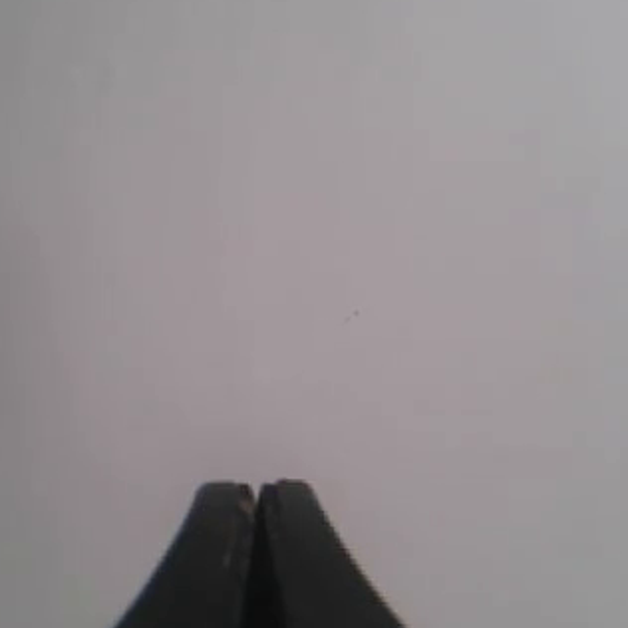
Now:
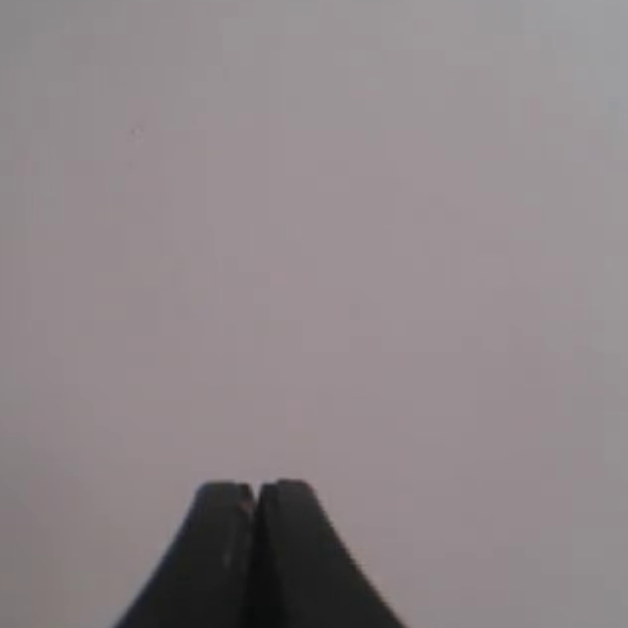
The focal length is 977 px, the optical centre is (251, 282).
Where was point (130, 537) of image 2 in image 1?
out of view
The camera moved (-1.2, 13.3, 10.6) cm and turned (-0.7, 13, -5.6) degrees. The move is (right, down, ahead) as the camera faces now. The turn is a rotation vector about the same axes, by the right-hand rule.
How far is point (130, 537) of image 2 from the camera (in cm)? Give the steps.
In image 1: out of view, so can't triangulate
Estimated depth ≈ 63.6 cm
